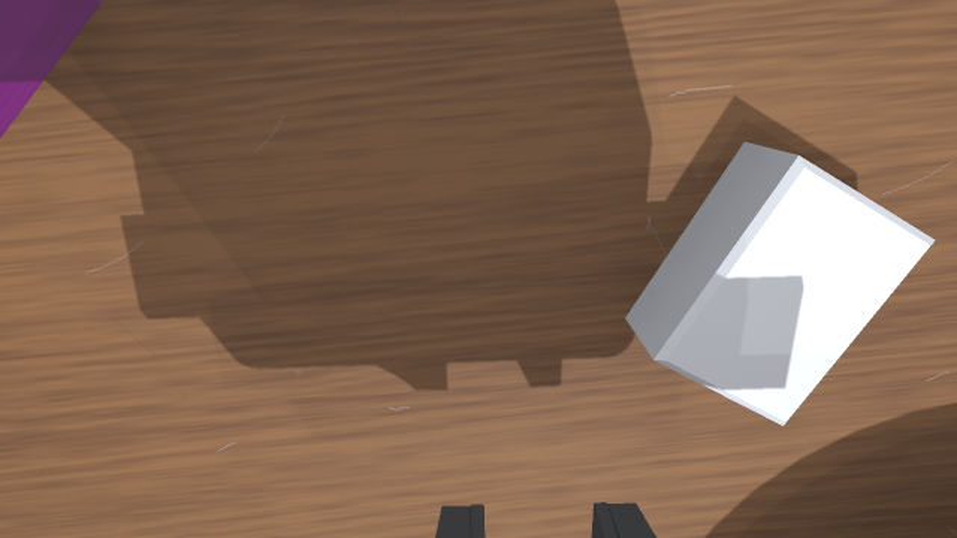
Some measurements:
how far is the block near (773, 281) off the gripper line vertically in the hand cam
Up by 4.0 cm.

What depth would a depth sensor at the camera report for the block near (773, 281)?
10.1 cm.

Which of point (507, 456) and point (881, 435) sits nearer to my fingertips?
Point (507, 456).

